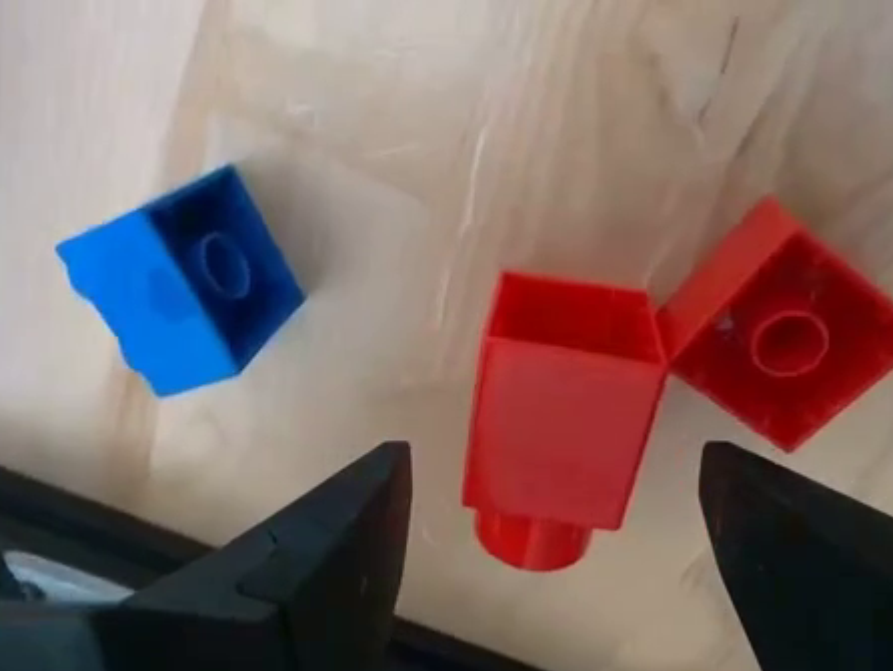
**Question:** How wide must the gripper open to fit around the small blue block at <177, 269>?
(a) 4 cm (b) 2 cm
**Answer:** a

